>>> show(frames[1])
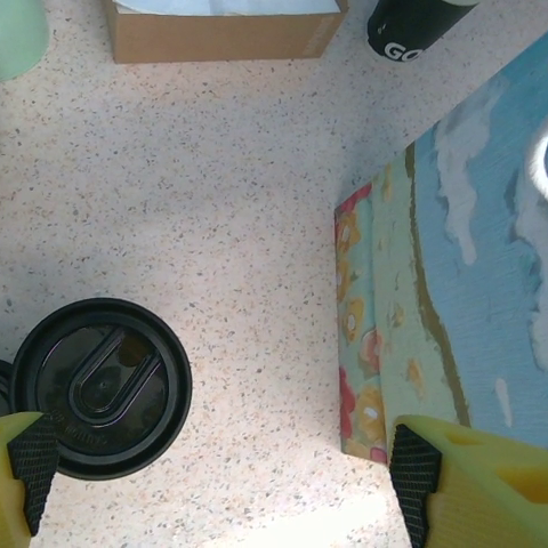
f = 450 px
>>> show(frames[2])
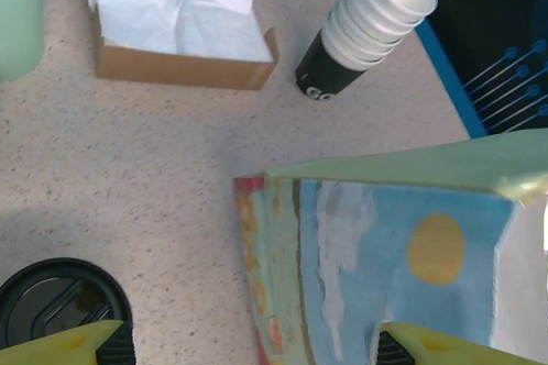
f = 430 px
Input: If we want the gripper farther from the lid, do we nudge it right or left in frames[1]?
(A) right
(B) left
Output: A
